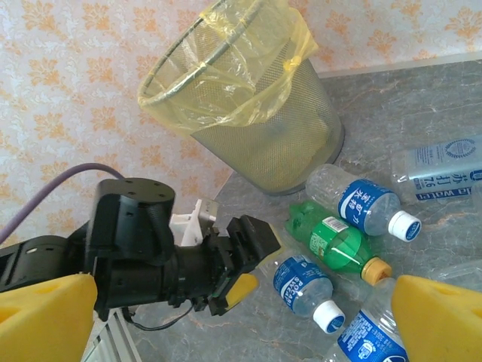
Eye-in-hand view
Q1. Give me the signed offset of the bottle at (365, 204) from the camera along each of the axes x right, y down, z forward, in centimeters.
A1. 14.7, 3.1, 35.5

